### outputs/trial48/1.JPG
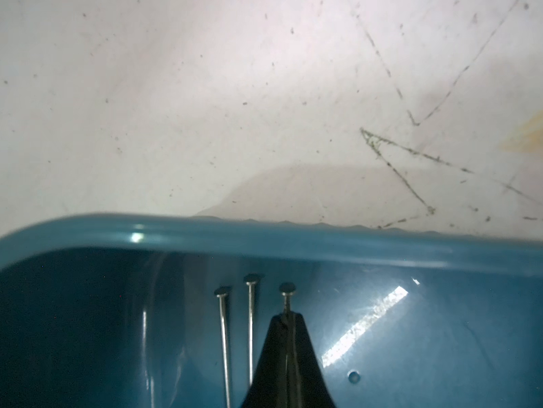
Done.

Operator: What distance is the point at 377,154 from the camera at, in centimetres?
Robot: The point at 377,154 is at a depth of 10.1 centimeters.
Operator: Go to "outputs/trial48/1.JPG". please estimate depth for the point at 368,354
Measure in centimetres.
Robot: Seen from the camera, the point at 368,354 lies at a depth of 10.9 centimeters.
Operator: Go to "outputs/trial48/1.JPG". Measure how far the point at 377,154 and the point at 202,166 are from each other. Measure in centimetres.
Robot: The distance of the point at 377,154 from the point at 202,166 is about 8.1 centimeters.
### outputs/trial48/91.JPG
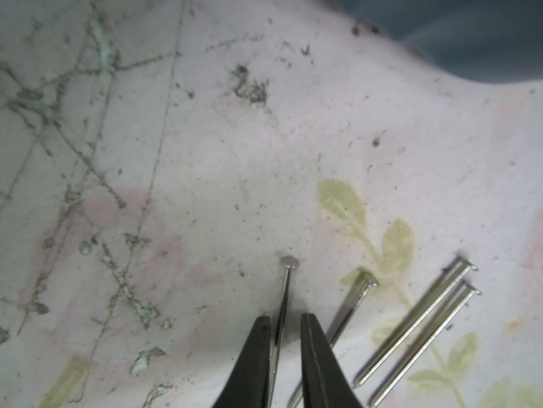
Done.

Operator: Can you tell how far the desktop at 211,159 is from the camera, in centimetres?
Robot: Looking through the camera, the desktop at 211,159 is about 8.1 centimeters away.
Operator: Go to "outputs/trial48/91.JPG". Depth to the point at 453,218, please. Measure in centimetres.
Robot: From where the picture was taken, the point at 453,218 is about 8.8 centimeters away.
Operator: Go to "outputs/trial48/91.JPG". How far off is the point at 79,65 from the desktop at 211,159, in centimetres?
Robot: Measured point to point, the desktop at 211,159 and the point at 79,65 are 4.6 centimeters apart.
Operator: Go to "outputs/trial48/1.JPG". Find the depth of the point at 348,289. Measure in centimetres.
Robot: The point at 348,289 is at a depth of 10.5 centimeters.
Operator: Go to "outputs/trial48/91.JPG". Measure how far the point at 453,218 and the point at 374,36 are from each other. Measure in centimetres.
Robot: distance from the point at 453,218 to the point at 374,36 is roughly 7.1 centimeters
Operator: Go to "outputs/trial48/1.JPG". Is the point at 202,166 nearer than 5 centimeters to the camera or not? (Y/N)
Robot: N
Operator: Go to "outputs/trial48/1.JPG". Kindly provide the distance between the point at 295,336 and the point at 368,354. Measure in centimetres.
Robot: distance from the point at 295,336 to the point at 368,354 is roughly 5.4 centimeters
